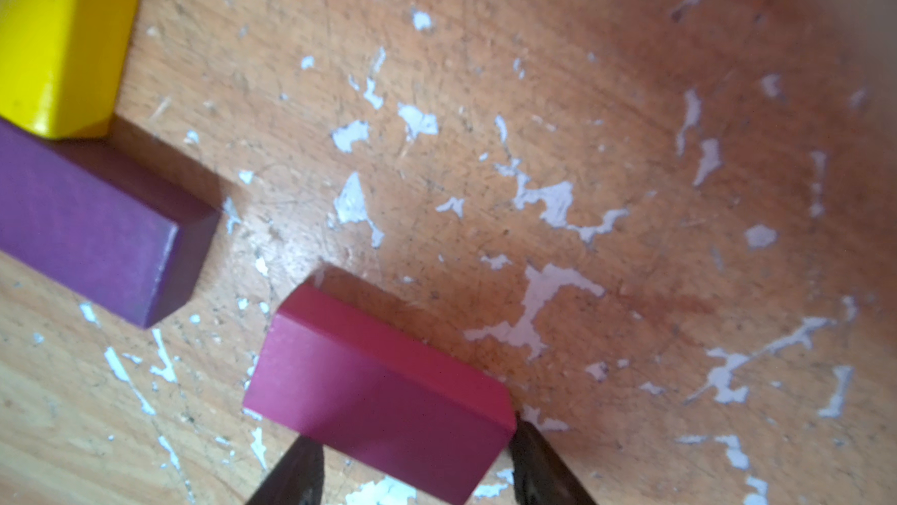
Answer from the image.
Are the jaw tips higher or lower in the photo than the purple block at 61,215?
Lower.

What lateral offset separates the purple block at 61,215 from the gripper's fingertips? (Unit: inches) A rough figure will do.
Left by 3 in.

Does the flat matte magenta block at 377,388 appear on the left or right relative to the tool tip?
Left.

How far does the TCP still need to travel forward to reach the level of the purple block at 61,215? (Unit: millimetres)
6 mm.

